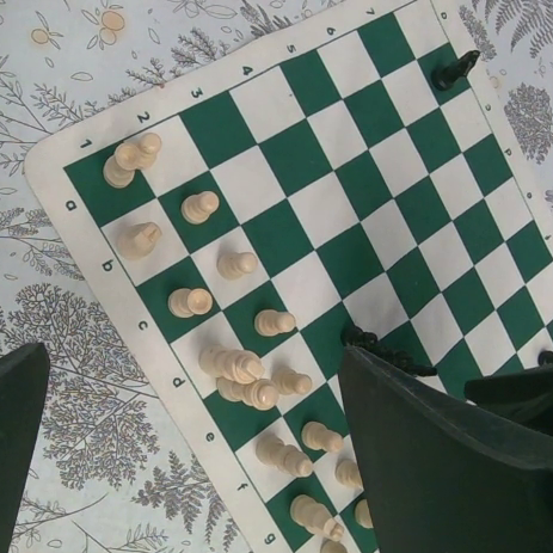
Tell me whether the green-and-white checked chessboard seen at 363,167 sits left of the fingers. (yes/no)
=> no
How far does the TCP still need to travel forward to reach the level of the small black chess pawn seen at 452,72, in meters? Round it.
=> The small black chess pawn seen at 452,72 is 0.26 m ahead.
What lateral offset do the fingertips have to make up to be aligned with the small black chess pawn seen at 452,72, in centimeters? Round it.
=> Around 17 cm right.
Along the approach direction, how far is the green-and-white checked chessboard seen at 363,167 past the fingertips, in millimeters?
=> Around 199 mm forward.
